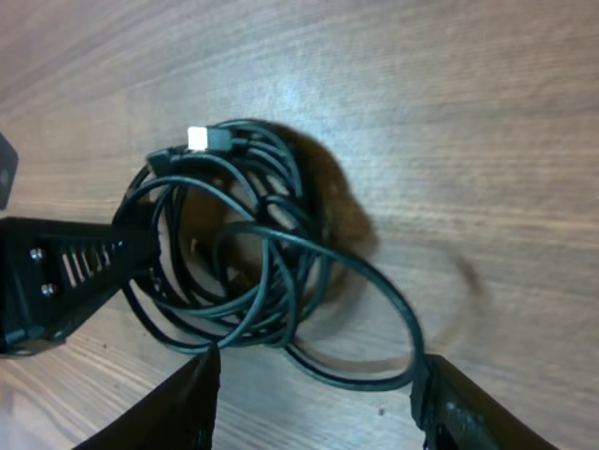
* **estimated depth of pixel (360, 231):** 8.3 in.
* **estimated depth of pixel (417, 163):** 7.4 in.
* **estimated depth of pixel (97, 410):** 15.6 in.
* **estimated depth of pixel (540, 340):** 6.4 in.
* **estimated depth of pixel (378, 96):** 7.8 in.
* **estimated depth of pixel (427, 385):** 3.5 in.
